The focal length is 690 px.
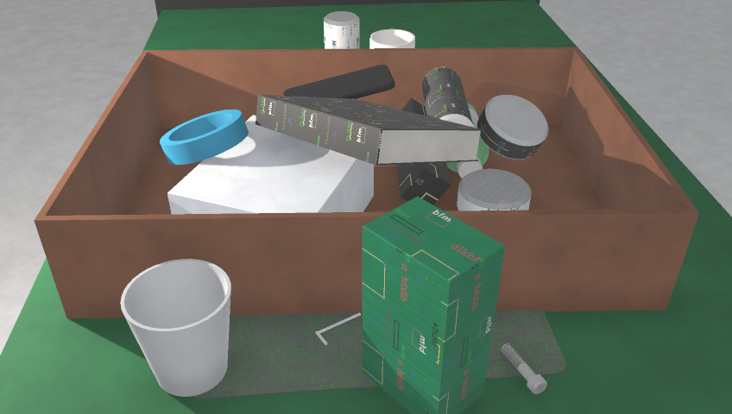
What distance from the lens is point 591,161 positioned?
882 mm

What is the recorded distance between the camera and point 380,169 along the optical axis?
0.909m

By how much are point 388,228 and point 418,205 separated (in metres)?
0.039

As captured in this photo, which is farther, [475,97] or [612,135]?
[475,97]

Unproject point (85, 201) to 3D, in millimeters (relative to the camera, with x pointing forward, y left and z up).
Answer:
(714, 291, 6)

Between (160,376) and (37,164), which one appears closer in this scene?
(160,376)

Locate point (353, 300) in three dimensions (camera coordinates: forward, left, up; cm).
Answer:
(67.6, 1.2, -9.2)

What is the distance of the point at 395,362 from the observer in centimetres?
56.9

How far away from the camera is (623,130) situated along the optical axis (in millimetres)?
778

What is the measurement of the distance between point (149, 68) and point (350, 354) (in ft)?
1.742

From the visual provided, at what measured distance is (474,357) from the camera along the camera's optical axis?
0.554 m

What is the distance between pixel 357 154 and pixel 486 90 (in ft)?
1.287

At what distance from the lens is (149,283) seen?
1.966 feet

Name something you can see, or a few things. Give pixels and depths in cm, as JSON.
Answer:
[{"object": "box", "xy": [428, 307], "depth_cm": 50.3}, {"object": "can", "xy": [493, 191], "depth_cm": 80.1}, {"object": "book", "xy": [369, 130], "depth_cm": 63.6}]

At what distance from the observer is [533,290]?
673 mm

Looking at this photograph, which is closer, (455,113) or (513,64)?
(455,113)

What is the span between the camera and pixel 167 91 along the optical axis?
0.970 meters

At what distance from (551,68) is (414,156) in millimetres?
394
